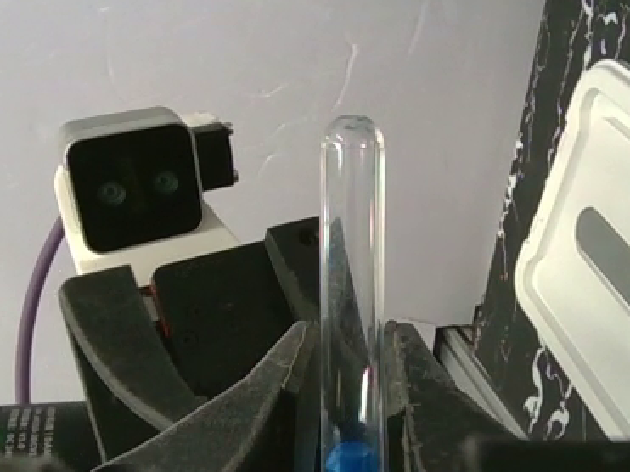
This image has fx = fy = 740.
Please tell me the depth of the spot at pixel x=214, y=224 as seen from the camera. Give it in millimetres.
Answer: Looks like 272 millimetres.
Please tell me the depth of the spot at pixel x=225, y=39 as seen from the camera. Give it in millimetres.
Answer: Looks like 613 millimetres.
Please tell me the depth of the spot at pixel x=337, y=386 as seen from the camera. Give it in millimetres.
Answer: Looks like 147 millimetres.
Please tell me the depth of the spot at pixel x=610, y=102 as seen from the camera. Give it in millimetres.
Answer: Looks like 488 millimetres.
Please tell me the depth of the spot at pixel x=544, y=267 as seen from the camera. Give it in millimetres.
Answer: Looks like 565 millimetres.
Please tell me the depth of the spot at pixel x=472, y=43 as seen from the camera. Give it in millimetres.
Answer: Looks like 653 millimetres.
